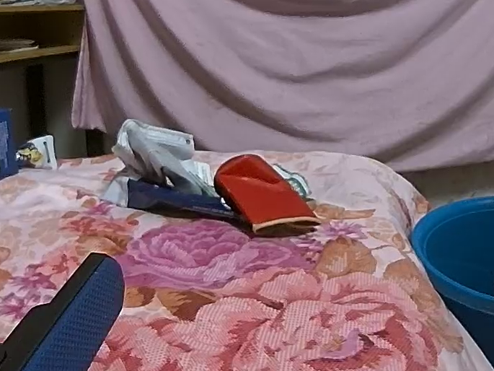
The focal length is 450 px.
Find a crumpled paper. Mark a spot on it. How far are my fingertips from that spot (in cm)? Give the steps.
Where the fingertips would meet: at (309, 250), depth ≈ 12.9 cm
Crumpled paper: at (151, 151), depth ≈ 35.0 cm
Ahead = object depth - fingertip depth = 35.0 - 12.9 = 22.1 cm
Right of the fingertips ≈ -12.8 cm
Down from the fingertips ≈ -1.7 cm
Straight-line distance = sqrt(ahead^2 + right^2 + down^2) = sqrt(22.1^2 + (-12.8)^2 + (-1.7)^2) = 25.6 cm
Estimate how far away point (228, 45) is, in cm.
126.4
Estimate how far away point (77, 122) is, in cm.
131.6
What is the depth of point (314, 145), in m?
1.26
